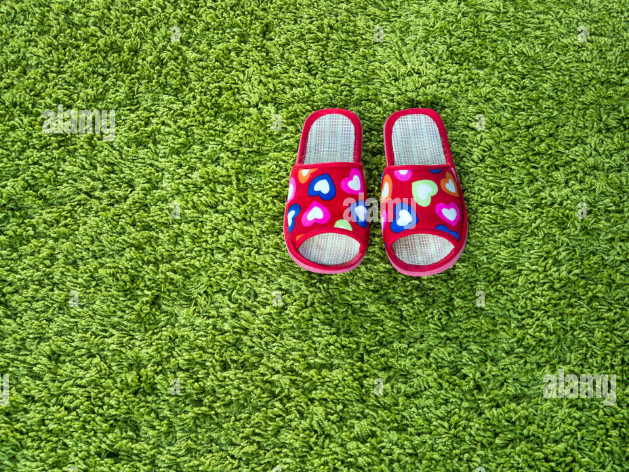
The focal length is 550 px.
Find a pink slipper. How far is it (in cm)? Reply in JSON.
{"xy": [327, 195], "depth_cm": 78.9}
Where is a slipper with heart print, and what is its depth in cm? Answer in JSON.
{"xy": [420, 196], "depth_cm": 79.0}
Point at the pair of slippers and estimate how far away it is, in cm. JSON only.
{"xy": [400, 198], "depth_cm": 79.3}
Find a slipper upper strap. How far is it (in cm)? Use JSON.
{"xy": [326, 201], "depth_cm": 78.7}
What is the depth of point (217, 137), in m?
0.86
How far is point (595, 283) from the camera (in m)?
0.80
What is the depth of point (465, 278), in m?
0.81
